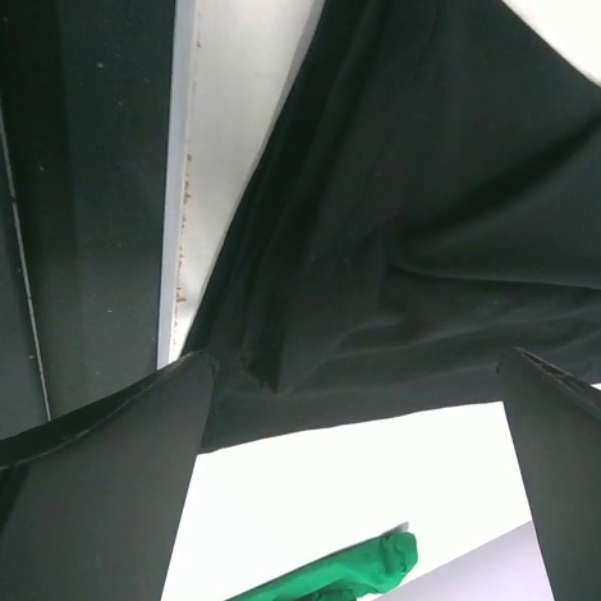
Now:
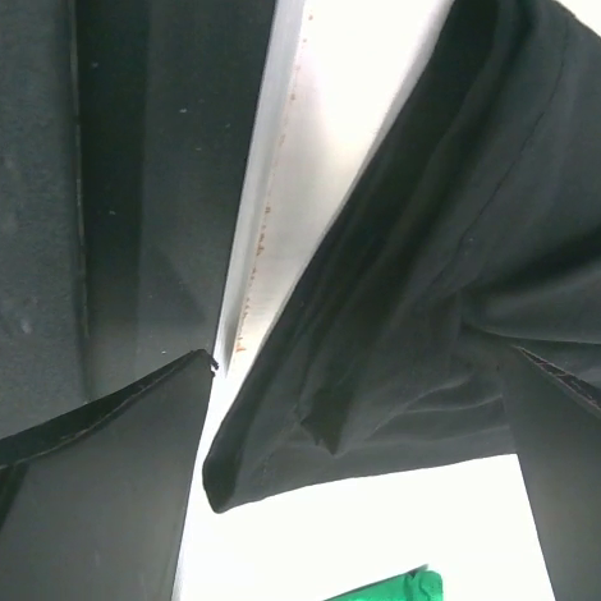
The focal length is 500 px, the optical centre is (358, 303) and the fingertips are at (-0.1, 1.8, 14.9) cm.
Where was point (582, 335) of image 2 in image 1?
[509, 274]
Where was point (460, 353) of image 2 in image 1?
[391, 294]
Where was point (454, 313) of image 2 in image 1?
[377, 251]
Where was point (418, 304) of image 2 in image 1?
[339, 240]
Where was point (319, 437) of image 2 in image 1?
[263, 381]
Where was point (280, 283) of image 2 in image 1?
[212, 229]
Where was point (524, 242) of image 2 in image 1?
[439, 180]
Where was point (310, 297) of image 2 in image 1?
[240, 242]
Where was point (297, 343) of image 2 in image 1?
[231, 290]
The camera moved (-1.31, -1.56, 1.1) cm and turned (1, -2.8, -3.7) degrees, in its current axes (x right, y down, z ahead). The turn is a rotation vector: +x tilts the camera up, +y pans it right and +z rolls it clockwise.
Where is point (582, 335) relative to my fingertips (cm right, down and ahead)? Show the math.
In image 1: (509, 274)
Lens distortion: small
With the camera's turn undone = (509, 274) rotated by (-1, 2.8, 3.7) degrees = (537, 293)
Shift in x = 537 - 582 = -45 px
Pixels from centre = 537 - 358 = 179 px
Depth = (focal length * move right - pixels from centre * move ahead) / shift = (500 * (-1.31) - 179 * 1.1) / (-45) = (-655 - 196.9) / (-45) = -851.9 / (-45) = 18.9 cm
Right of the camera = (x - centre x) * depth / focal length = (582 - 358) * 18.9 / 500 = 8.5 cm
Down from the camera = (y - centre y) * depth / focal length = (335 - 303) * 18.9 / 500 = 1.2 cm
Offset = (right, down, depth) - fingertips = (8.5, 1.2, 18.9) - (-0.1, 1.8, 14.9) = (8.6, -0.6, 4.0) cm
Would closing now pinch that exact spot? no
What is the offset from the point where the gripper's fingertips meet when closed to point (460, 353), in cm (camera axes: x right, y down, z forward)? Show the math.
In image 1: (391, 294)
Lens distortion: small
With the camera's turn undone = (391, 294) rotated by (-1, 2.8, 3.7) degrees = (416, 306)
Shift in y = 306 - 353 = -47 px
Pixels from centre = 306 - 303 = 3 px
Depth = (focal length * move down - pixels from centre * move ahead) / shift = (500 * (-1.56) - 3 * 1.1) / (-47) = (-780 - 3.3) / (-47) = -783.3 / (-47) = 16.7 cm
Right of the camera = (x - centre x) * depth / focal length = (460 - 358) * 16.7 / 500 = 3.4 cm
Down from the camera = (y - centre y) * depth / focal length = (353 - 303) * 16.7 / 500 = 1.7 cm
Offset = (right, down, depth) - fingertips = (3.4, 1.7, 16.7) - (-0.1, 1.8, 14.9) = (3.5, -0.1, 1.8) cm
Would closing now pinch that exact spot? maybe
